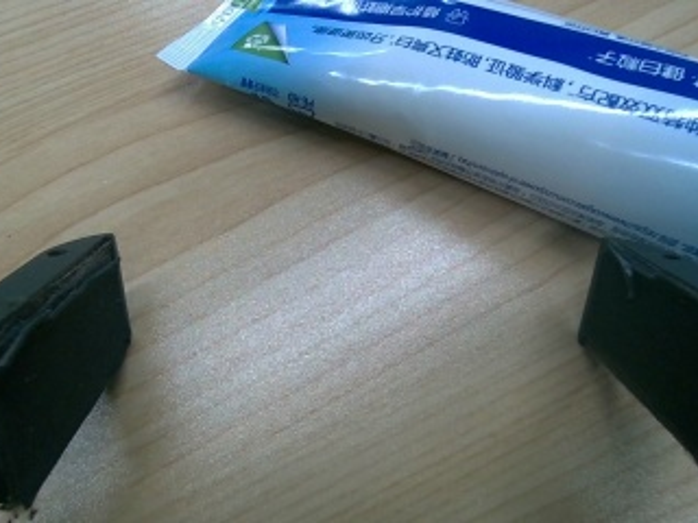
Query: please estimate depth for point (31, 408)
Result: 6.0 cm
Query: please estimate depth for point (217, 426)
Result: 9.0 cm
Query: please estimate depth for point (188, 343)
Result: 9.5 cm
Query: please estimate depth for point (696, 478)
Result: 9.3 cm
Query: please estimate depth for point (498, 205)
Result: 11.2 cm
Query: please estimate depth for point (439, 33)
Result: 10.1 cm
